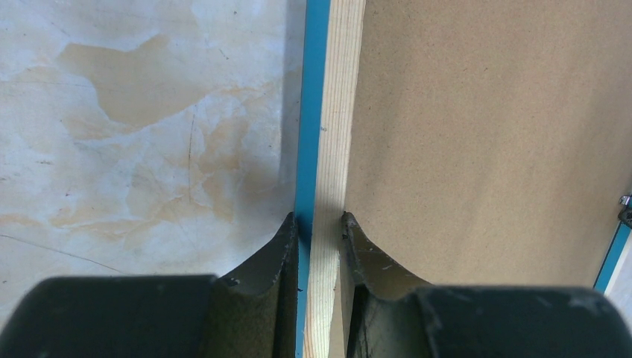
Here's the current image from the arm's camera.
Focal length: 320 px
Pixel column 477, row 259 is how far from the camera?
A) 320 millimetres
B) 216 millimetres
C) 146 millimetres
B
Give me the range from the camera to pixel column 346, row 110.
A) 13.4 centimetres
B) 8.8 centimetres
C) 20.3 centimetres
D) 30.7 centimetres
A
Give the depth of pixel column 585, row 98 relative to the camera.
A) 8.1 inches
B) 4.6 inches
A
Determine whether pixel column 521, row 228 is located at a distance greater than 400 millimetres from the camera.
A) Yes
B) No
B
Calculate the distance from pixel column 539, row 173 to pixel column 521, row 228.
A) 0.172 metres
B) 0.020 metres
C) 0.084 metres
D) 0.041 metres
D
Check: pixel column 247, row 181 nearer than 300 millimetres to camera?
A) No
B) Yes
B
